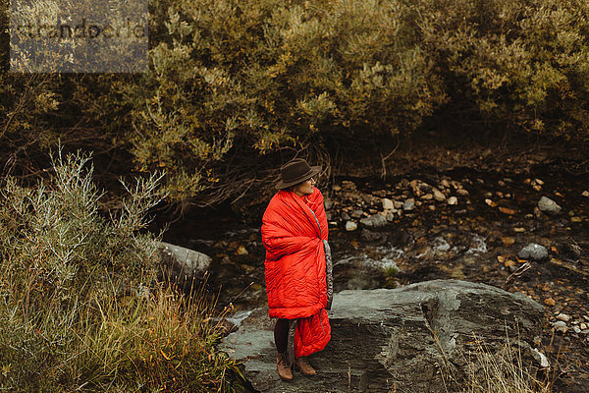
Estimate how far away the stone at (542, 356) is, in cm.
544.1
